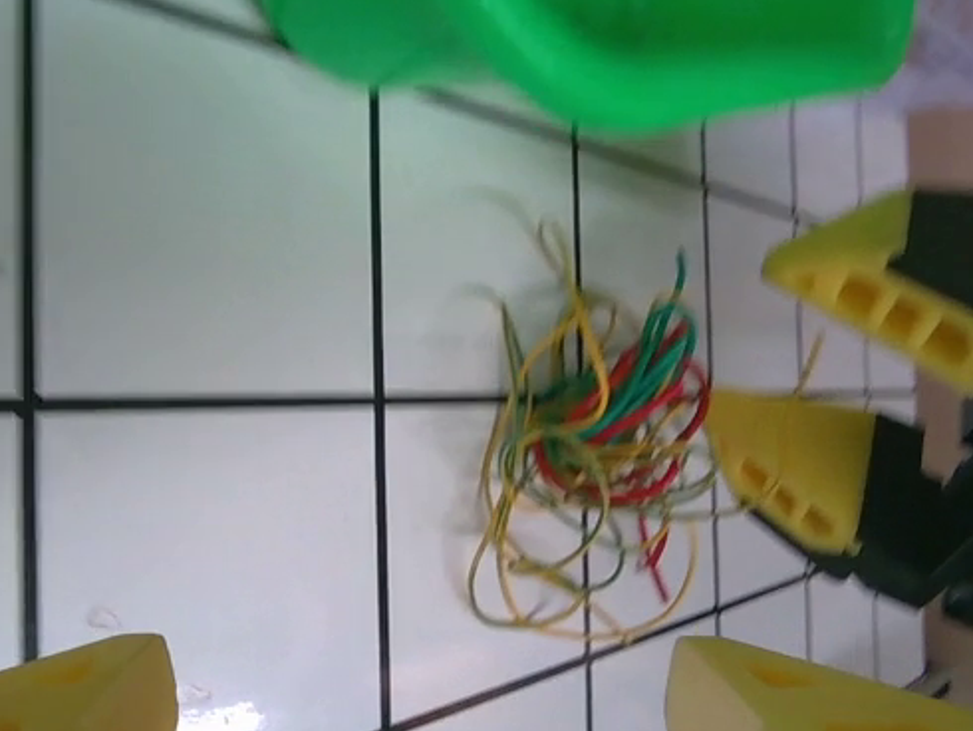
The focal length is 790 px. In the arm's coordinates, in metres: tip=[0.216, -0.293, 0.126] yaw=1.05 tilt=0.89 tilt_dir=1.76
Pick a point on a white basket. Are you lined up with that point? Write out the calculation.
White basket: pixel (966, 54)
Where the gripper would land, going straight down: (71, 560)
Error right in the picture ≈ 0.392 m
Error up in the picture ≈ 0.219 m
Picture right, in the arm's axes = (cos(yaw), sin(yaw)) = (cos(1.05), sin(1.05)) = (0.498, 0.867)
Picture up, in the arm's axes = (-sin(yaw), cos(yaw)) = (-0.867, 0.498)
Move = error right × picture right + error up × picture up = 0.392 × (0.498, 0.867) + 0.219 × (-0.867, 0.498) = (0.005, 0.449) m
New position = tip + move = (0.216, -0.293) + (0.005, 0.449) = (0.221, 0.156) m
Length of the move = √(0.005² + 0.449²) = 0.449 m
Lined up (within 0.02 m)? 0.449 ≥ 0.02, so no
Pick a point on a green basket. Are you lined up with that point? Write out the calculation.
Green basket: pixel (632, 14)
Where the gripper would land, going straight down: (71, 560)
Error right in the picture ≈ 0.216 m
Error up in the picture ≈ 0.205 m
Picture right, in the arm's axes = (cos(yaw), sin(yaw)) = (cos(1.05), sin(1.05)) = (0.498, 0.867)
Picture up, in the arm's axes = (-sin(yaw), cos(yaw)) = (-0.867, 0.498)
Move = error right × picture right + error up × picture up = 0.216 × (0.498, 0.867) + 0.205 × (-0.867, 0.498) = (-0.070, 0.289) m
New position = tip + move = (0.216, -0.293) + (-0.070, 0.289) = (0.146, -0.004) m
Length of the move = √((-0.070)² + 0.289²) = 0.297 m
Lined up (within 0.02 m)? 0.297 ≥ 0.02, so no
